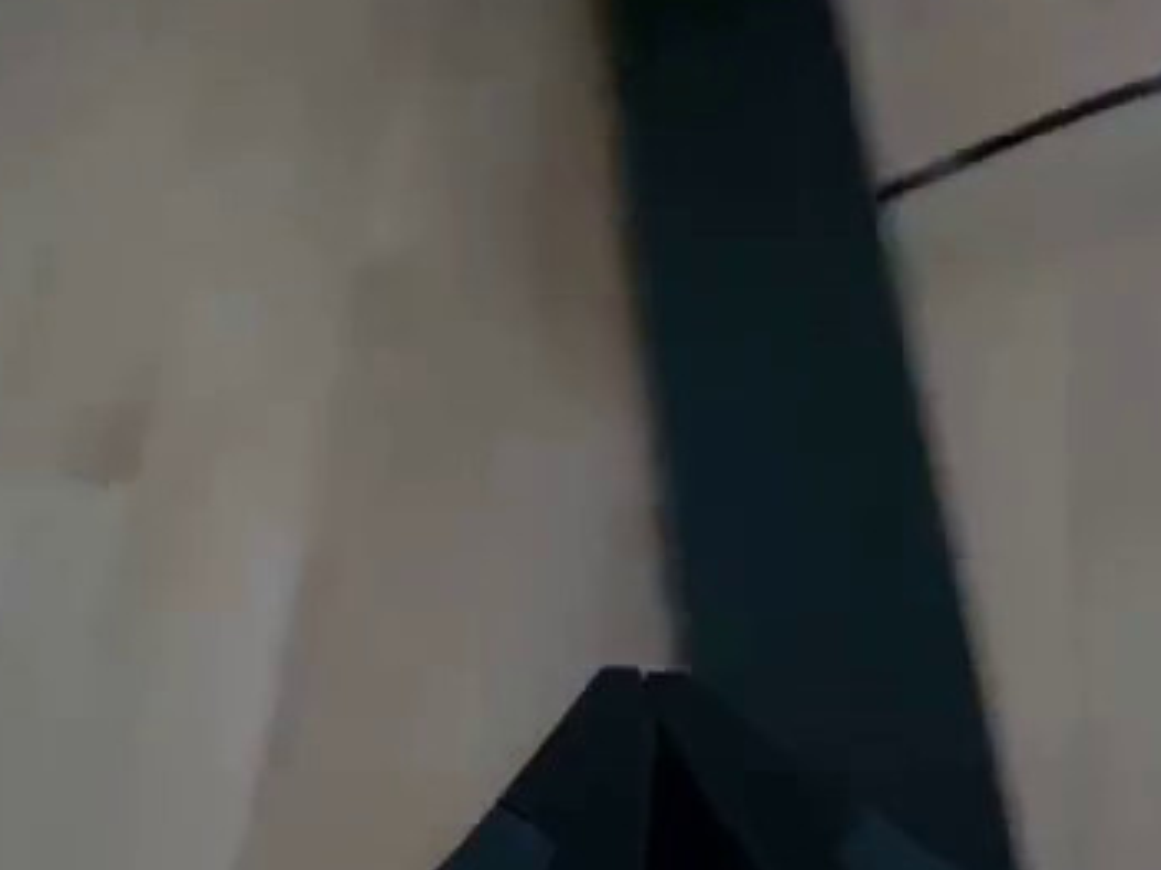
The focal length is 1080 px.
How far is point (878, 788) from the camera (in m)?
0.218
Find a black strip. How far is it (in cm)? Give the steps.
Position in the image: (821, 623)
Endpoints: (664, 439), (910, 386)
Apparent span = sqrt((910 - 664)**2 + (439 - 386)**2) = 252 px
True span ~ 5.7 cm
Depth = focal length * true span / apparent span = 1080 * 5.7 / 252 = 24.4 cm
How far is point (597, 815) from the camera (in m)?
0.072
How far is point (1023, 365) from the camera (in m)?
0.258
